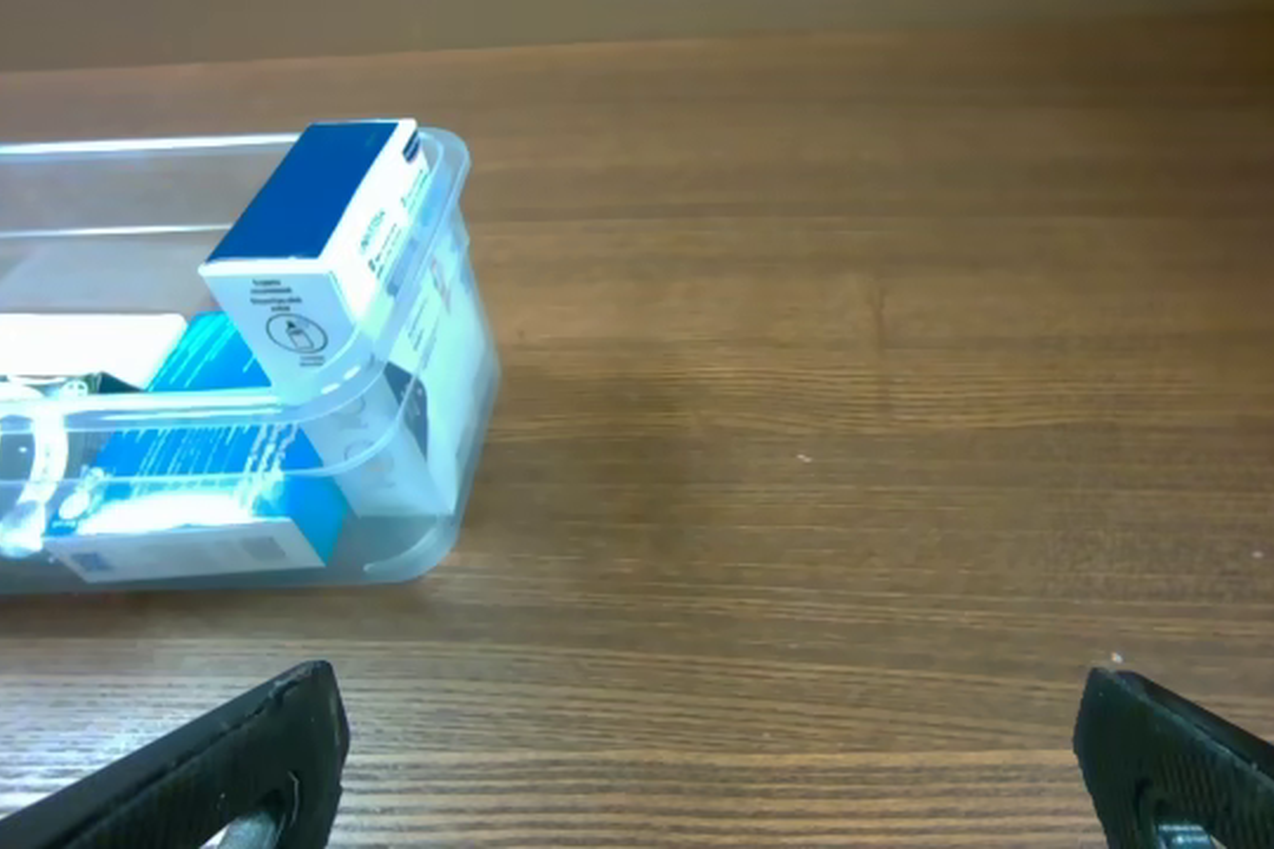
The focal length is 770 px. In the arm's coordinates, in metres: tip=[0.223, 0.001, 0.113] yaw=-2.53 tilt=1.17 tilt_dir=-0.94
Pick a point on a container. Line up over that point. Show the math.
Container: pixel (112, 213)
Where the gripper would land: below the picture
Offset right in the picture ~ -0.226 m
Offset up in the picture ~ 0.197 m
Picture right, in the arm's axes = (cos(yaw), sin(yaw)) = (cos(-2.53), sin(-2.53)) = (-0.819, -0.574)
Picture up, in the arm's axes = (-sin(yaw), cos(yaw)) = (0.574, -0.819)
Move = offset right * picture right + offset up * picture up = -0.226 * (-0.819, -0.574) + 0.197 * (0.574, -0.819) = (0.298, -0.032) m
New position = tip + move = (0.223, 0.001) + (0.298, -0.032) = (0.521, -0.031) m
Length of the move = sqrt(0.298**2 + (-0.032)**2) = 0.300 m
Lined up to begin with (within 0.02 m)? 0.300 >= 0.02, so no
